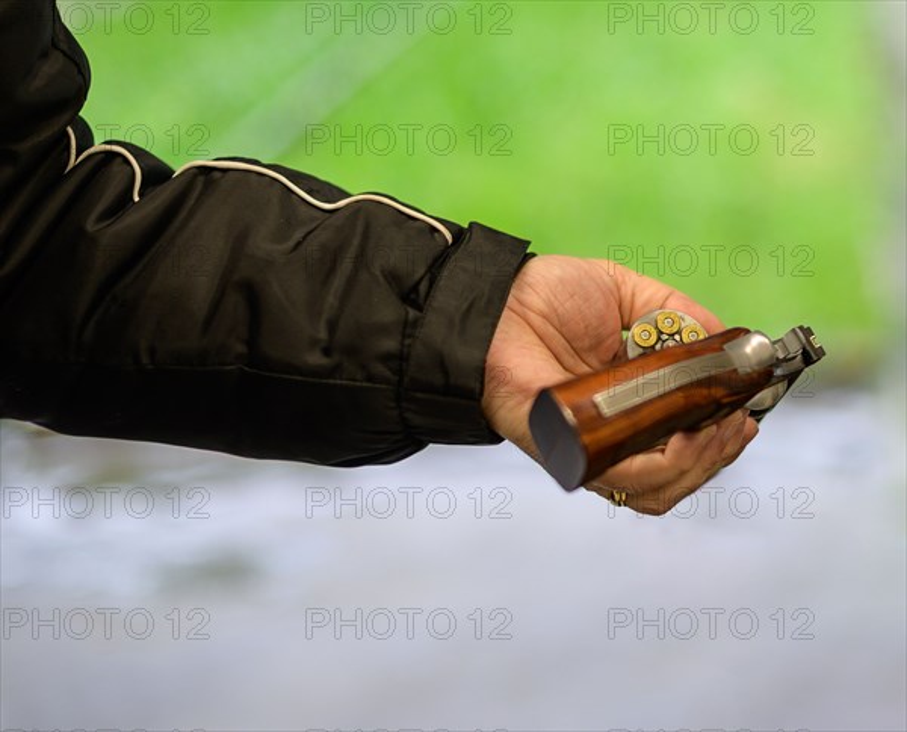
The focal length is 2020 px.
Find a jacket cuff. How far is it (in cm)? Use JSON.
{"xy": [460, 339], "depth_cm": 109.9}
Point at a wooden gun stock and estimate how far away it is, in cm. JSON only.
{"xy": [641, 404], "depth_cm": 104.0}
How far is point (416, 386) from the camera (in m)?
1.10
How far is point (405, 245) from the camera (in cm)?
113.2
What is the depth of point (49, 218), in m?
1.11
